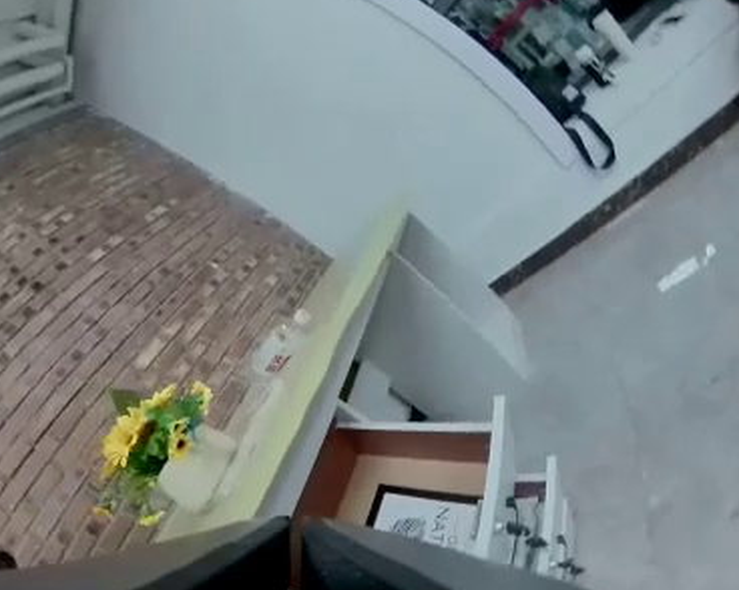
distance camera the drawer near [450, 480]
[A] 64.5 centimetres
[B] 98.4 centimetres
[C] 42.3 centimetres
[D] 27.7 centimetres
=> C
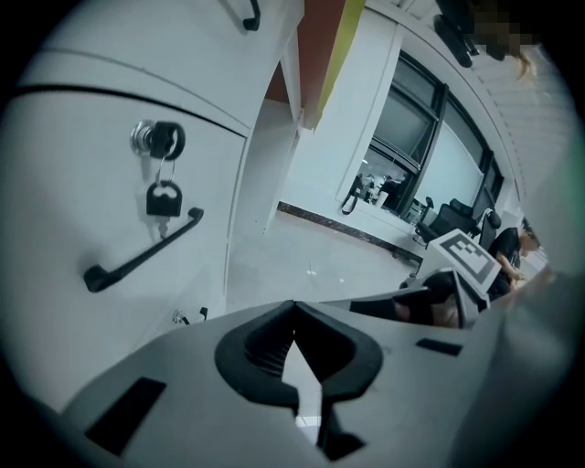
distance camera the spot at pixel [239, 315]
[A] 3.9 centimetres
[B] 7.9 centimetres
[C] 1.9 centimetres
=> B
